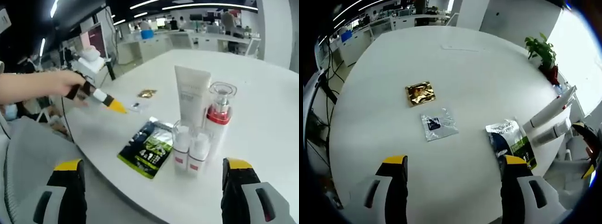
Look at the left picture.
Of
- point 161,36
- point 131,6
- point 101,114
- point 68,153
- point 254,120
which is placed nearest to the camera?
point 254,120

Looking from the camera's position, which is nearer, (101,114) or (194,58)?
(101,114)

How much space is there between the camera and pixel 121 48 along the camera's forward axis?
3.267m

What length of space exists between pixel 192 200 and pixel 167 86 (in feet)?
1.470

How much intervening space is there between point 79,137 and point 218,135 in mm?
409

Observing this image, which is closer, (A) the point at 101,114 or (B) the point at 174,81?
(A) the point at 101,114

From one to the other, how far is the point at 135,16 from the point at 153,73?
15.859 feet

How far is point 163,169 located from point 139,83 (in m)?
0.457

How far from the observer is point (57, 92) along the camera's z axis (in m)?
0.239

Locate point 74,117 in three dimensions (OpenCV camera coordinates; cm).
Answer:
(-34.4, 2.7, 49.1)

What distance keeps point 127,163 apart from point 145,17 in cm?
533.5

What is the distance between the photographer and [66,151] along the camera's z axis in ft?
1.083

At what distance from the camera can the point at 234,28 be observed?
2.264 meters

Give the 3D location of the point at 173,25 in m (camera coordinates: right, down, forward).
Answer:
(0.965, -3.481, 4.002)

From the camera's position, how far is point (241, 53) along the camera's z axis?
2.218m

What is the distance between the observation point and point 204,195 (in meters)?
0.173

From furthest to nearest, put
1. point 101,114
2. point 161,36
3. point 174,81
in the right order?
1. point 161,36
2. point 174,81
3. point 101,114

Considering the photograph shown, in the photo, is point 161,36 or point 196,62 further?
point 161,36

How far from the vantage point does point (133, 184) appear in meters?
0.227

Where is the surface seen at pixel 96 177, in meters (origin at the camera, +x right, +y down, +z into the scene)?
(-0.132, 0.163, 0.252)

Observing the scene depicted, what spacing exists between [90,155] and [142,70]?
0.607 metres

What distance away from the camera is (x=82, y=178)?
0.086 m

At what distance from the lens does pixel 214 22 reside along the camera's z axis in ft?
10.461
